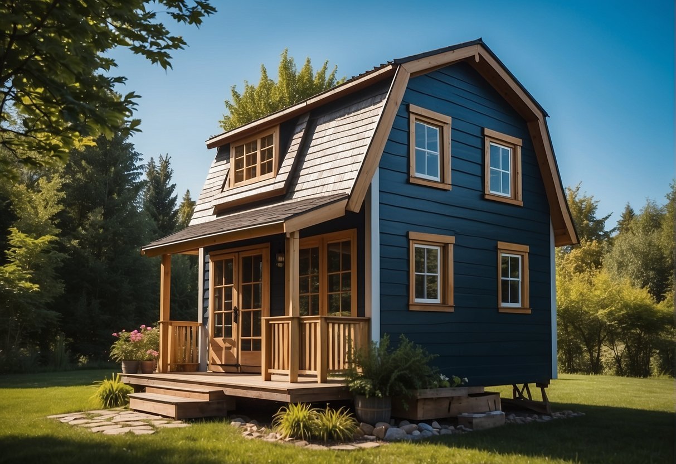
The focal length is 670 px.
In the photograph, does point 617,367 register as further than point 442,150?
Yes

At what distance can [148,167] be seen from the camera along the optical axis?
40312mm

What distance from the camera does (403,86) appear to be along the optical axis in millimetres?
10836

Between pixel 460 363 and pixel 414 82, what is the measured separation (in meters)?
4.88

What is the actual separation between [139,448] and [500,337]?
7277 millimetres

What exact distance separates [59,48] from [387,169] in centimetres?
545

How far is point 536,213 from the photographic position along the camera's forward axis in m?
13.7

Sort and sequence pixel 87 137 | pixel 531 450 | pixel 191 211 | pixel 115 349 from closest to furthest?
pixel 531 450 → pixel 87 137 → pixel 115 349 → pixel 191 211

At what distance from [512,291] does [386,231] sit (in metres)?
3.73

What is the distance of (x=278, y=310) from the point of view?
40.2 ft

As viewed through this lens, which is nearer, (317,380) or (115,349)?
(317,380)

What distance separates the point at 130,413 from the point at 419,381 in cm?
466

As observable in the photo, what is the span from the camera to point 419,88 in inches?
455

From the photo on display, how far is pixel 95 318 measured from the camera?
2747 centimetres

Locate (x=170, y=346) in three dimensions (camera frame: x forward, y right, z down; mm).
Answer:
(13305, -3303, 2252)

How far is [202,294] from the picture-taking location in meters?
14.2

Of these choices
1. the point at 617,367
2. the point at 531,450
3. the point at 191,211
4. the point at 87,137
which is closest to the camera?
the point at 531,450

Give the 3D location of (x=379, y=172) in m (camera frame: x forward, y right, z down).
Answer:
(10.66, 0.65, -0.95)

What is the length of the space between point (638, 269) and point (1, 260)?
3043cm

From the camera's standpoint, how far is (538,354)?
13406 mm

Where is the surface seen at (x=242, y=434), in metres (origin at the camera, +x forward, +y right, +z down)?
(8.60, -1.22, 2.58)

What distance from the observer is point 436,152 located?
11.8 meters

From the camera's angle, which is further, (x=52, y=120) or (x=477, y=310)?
(x=477, y=310)
